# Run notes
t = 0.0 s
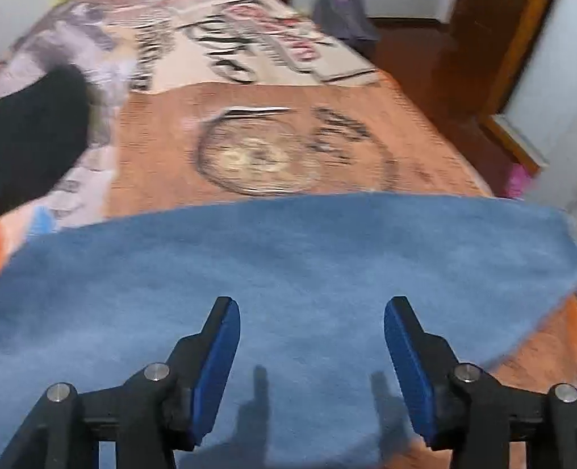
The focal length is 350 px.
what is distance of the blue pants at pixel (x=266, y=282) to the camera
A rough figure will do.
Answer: The camera is separated from the blue pants at pixel (x=266, y=282) by 221 mm.
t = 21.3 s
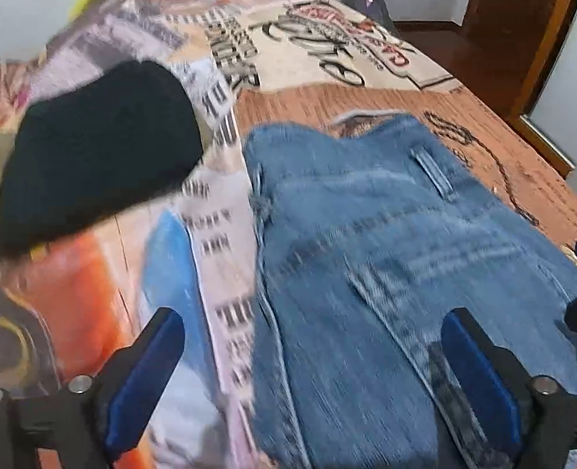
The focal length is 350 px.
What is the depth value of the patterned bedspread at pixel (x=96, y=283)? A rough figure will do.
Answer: The picture puts the patterned bedspread at pixel (x=96, y=283) at a depth of 262 mm.
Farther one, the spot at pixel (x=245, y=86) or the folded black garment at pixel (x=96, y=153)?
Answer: For the spot at pixel (x=245, y=86) versus the folded black garment at pixel (x=96, y=153), the deeper object is the spot at pixel (x=245, y=86).
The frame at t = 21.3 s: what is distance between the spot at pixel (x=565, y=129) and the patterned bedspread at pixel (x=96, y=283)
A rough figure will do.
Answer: As the crow flies, the spot at pixel (x=565, y=129) to the patterned bedspread at pixel (x=96, y=283) is 1547 mm.
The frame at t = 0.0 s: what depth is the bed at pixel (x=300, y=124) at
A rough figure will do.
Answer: The camera is separated from the bed at pixel (x=300, y=124) by 407 mm.
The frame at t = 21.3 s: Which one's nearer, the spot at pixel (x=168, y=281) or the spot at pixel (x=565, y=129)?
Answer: Depth-wise, of the spot at pixel (x=168, y=281) and the spot at pixel (x=565, y=129), the nearer is the spot at pixel (x=168, y=281).
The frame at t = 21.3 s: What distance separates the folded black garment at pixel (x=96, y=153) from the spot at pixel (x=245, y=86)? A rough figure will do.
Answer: The distance of the folded black garment at pixel (x=96, y=153) from the spot at pixel (x=245, y=86) is about 182 mm.
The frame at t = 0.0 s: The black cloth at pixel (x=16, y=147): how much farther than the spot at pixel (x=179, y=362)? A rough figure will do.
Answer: The camera's distance to the black cloth at pixel (x=16, y=147) is greater than its distance to the spot at pixel (x=179, y=362) by 243 mm.
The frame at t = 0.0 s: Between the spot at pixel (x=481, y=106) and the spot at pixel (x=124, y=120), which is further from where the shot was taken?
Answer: Comparing how far the spot at pixel (x=124, y=120) and the spot at pixel (x=481, y=106) are from the camera, the farther is the spot at pixel (x=481, y=106).
